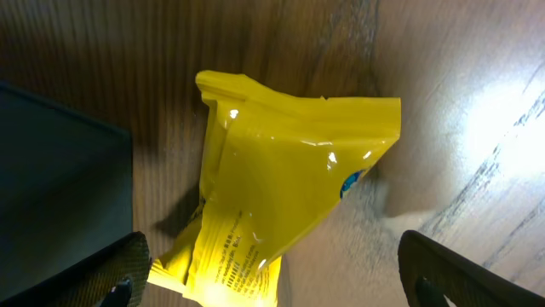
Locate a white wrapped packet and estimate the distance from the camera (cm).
Can't see any white wrapped packet
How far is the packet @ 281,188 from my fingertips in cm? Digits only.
2.9
